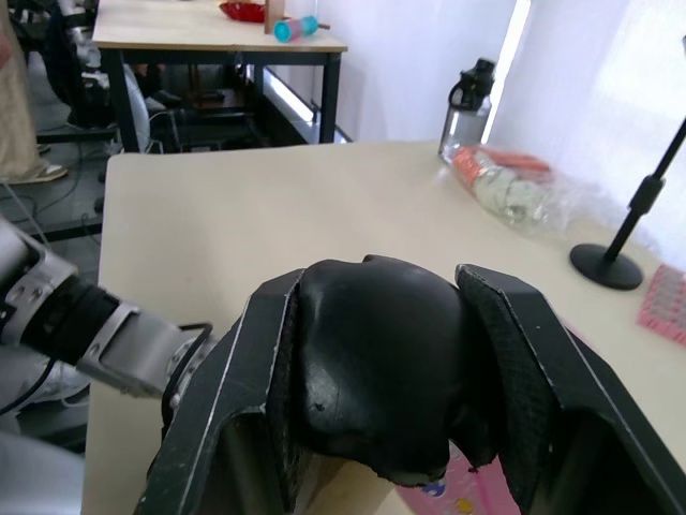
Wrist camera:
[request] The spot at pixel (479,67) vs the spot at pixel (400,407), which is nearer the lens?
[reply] spot at pixel (400,407)
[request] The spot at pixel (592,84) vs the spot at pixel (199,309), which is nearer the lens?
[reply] spot at pixel (199,309)
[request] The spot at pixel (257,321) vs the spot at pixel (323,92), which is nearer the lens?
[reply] spot at pixel (257,321)
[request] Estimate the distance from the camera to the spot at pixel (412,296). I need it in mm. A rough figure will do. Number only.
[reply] 77
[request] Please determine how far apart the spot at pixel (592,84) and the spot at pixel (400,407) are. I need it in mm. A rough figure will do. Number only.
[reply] 942
